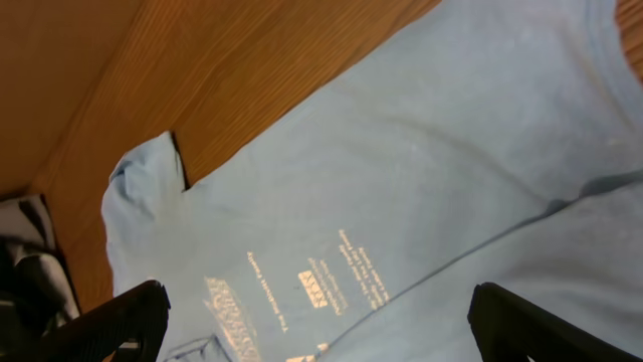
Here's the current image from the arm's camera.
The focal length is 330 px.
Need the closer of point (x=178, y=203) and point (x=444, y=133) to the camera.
point (x=444, y=133)

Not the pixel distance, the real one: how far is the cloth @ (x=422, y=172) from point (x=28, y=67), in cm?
50.9 centimeters

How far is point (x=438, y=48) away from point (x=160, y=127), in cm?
35.8 centimeters

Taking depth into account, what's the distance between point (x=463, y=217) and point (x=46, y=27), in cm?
51.1 centimeters

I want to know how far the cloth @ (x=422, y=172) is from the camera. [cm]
28.0 centimeters

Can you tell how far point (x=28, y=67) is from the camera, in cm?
42.2 centimeters

